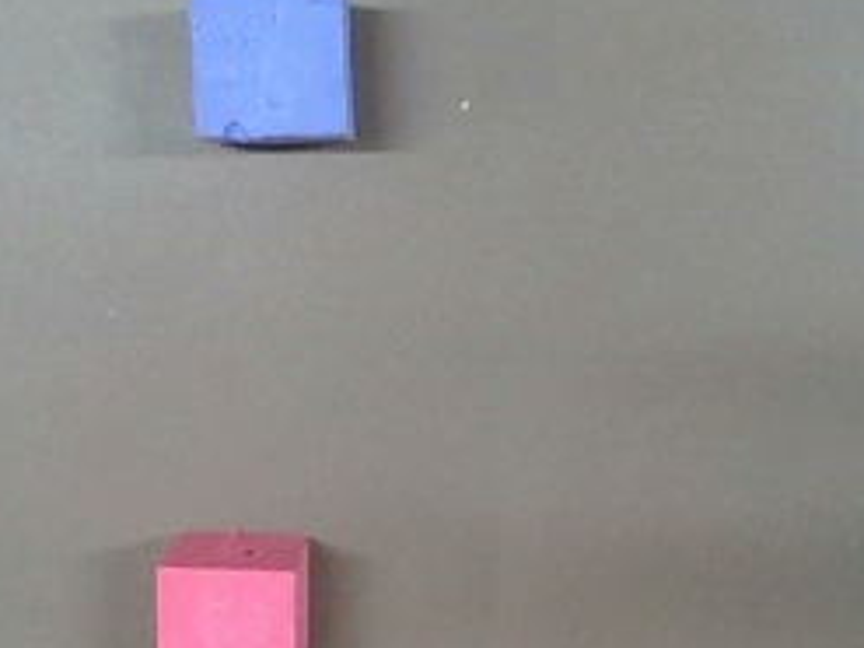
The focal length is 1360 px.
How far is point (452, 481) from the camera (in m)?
0.622
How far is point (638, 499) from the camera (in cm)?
62.1
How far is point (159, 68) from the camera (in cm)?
59.4
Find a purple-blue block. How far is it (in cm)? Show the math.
Pixel: (271, 47)
Edges: (195, 67), (353, 61)
Span in the image = √((353 − 195)² + (67 − 61)²) = 158 px
Real span ≈ 6.2 cm
Depth = focal length × real span ÷ span in the image = 1360 × 6.2 ÷ 158 = 53.4 cm
